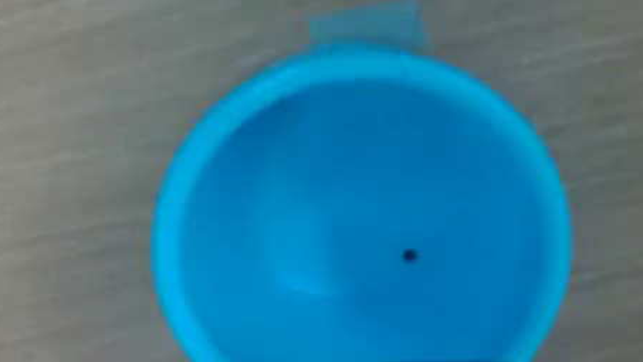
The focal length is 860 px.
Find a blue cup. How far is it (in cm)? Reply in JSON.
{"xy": [361, 215], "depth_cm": 27.8}
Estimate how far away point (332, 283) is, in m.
0.283
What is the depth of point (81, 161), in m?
0.277
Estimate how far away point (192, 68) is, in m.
0.268
